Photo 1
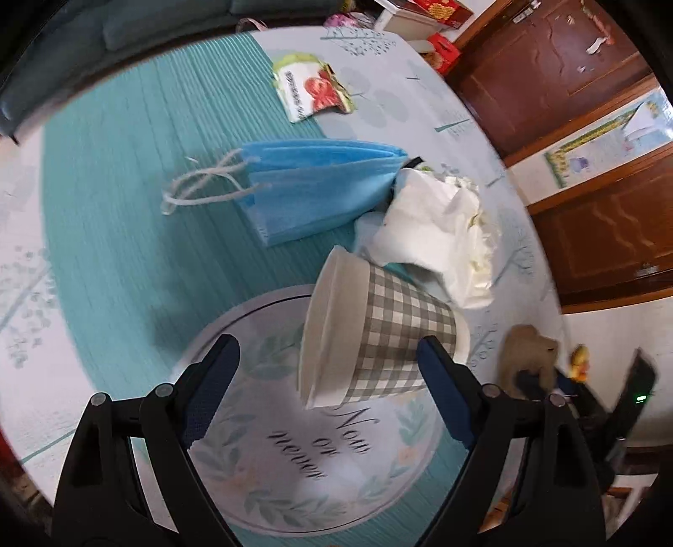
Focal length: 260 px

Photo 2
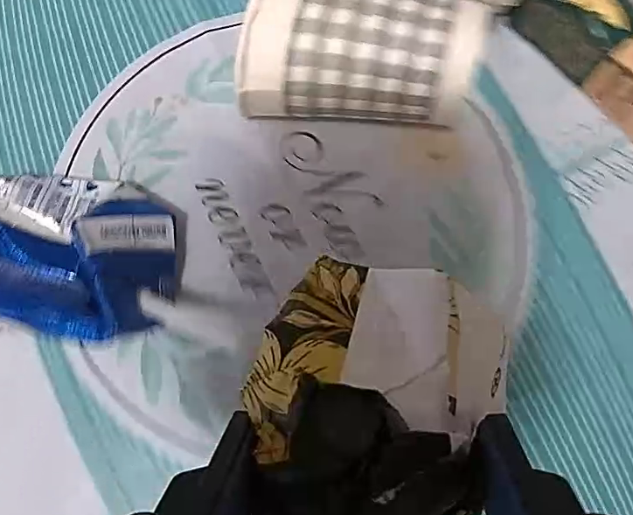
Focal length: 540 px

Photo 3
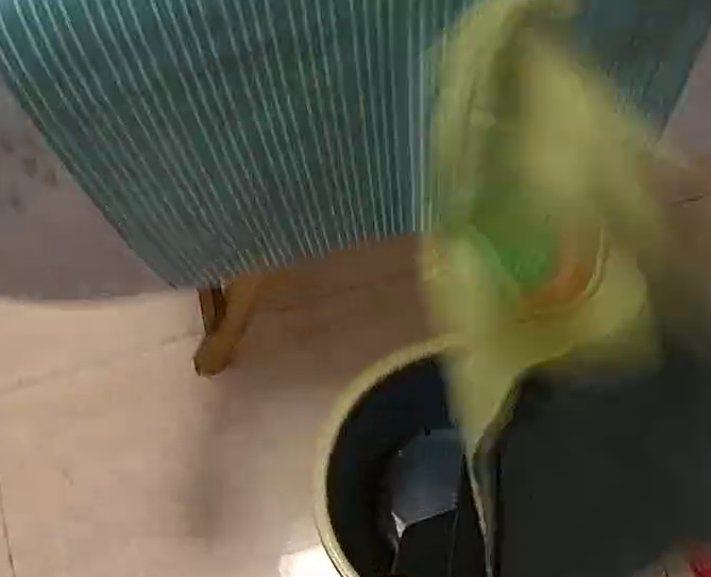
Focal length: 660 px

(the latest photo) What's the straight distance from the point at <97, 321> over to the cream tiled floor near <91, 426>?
That's roughly 151 mm.
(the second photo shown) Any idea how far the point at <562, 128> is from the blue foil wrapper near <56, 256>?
Approximately 245 mm.
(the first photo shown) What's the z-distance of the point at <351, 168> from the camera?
Around 143 mm.
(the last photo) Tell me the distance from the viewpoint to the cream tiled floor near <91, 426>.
Depth: 843 mm.
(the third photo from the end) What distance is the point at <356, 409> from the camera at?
Its depth is about 165 mm.
